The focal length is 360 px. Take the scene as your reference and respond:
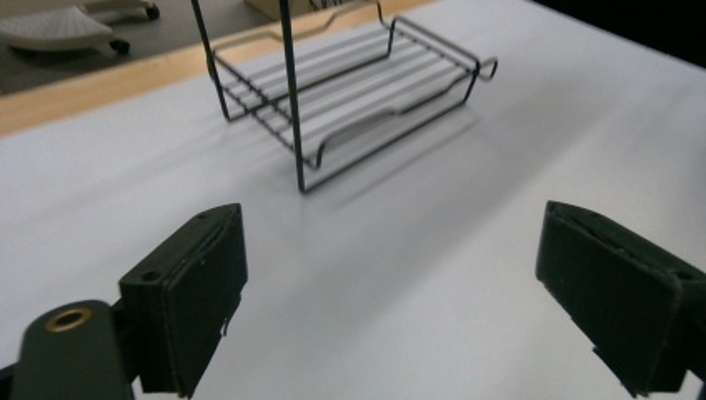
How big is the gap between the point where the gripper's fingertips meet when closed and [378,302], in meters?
0.110

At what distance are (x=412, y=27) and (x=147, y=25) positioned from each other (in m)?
1.674

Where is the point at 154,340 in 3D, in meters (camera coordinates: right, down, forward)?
(-0.034, 0.024, 0.061)

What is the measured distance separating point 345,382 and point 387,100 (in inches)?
9.88

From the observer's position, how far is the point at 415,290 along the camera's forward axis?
217 millimetres

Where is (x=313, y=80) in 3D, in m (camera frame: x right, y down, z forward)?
(-0.039, -0.119, 0.359)

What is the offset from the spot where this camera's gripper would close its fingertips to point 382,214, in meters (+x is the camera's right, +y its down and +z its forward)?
(0.011, 0.002, 0.141)

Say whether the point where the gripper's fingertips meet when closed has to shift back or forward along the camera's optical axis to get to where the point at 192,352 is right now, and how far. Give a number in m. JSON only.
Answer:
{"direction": "back", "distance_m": 0.047}

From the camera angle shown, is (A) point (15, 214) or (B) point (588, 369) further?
(A) point (15, 214)

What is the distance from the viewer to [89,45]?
1.384m

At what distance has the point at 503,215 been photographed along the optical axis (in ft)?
0.856

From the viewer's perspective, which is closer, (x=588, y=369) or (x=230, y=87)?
(x=588, y=369)

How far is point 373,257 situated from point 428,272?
3.6 cm

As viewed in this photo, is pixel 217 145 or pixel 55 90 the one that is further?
pixel 55 90

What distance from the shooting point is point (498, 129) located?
32.9cm

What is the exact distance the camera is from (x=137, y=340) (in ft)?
0.201

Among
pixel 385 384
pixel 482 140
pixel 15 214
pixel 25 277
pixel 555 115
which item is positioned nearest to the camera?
pixel 385 384

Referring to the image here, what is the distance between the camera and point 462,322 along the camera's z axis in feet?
0.677

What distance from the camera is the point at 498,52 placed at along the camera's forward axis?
430mm

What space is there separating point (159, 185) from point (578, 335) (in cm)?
28.6

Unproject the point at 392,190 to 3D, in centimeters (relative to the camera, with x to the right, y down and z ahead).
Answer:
(2.9, -0.7, 26.9)

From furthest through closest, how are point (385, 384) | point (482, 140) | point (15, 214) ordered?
point (482, 140)
point (15, 214)
point (385, 384)

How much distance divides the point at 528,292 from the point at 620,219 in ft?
0.363

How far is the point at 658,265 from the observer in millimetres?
63

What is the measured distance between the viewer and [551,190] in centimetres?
28.1

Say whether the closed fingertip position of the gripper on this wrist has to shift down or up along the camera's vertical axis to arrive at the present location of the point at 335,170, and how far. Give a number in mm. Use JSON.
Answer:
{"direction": "up", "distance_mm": 30}

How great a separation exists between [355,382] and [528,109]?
304 mm
